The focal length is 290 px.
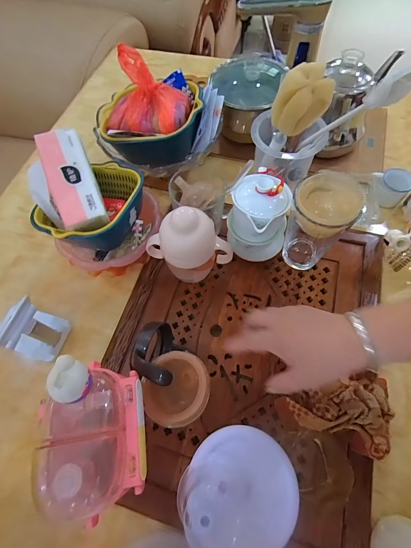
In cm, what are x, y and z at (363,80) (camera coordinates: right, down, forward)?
(27.4, -33.5, 49.8)

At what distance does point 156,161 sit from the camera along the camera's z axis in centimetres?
53.7

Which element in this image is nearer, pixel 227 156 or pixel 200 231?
pixel 200 231

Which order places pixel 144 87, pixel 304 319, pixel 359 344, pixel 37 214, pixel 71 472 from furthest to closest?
pixel 144 87, pixel 37 214, pixel 304 319, pixel 359 344, pixel 71 472

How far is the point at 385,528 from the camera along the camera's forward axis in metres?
0.31

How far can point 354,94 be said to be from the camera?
1.601ft

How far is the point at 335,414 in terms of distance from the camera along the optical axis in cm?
35.0

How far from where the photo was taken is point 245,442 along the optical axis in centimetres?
27.0

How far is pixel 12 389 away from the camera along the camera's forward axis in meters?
0.42

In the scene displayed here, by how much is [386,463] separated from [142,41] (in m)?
1.16

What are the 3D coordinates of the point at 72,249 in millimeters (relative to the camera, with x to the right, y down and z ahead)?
(-208, -38, 450)

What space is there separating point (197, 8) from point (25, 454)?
123.7cm

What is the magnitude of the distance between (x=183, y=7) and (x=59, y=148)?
34.44 inches

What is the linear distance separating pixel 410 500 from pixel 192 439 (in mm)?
272

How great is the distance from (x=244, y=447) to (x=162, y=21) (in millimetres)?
1199

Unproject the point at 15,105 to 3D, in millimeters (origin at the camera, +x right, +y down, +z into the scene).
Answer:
(-600, -533, 907)

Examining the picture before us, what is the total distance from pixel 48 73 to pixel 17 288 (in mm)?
749

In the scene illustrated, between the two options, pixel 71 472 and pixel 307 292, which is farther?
pixel 307 292

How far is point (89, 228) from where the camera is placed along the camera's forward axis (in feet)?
1.29

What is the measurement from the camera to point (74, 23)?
0.94 metres

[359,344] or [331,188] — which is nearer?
[359,344]

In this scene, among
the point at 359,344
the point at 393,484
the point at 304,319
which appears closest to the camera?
the point at 359,344

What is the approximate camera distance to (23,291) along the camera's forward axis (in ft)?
1.63
